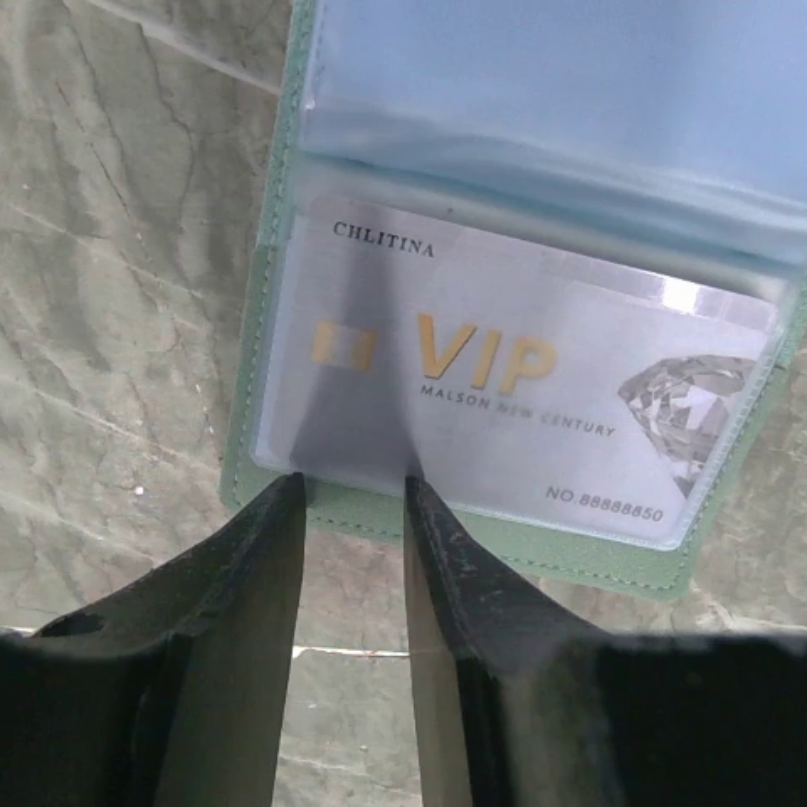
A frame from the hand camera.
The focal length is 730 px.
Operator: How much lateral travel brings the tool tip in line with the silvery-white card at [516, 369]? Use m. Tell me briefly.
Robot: Maybe 0.03 m right.
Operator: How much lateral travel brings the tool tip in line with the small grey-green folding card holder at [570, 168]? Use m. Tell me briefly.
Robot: Maybe 0.04 m right.
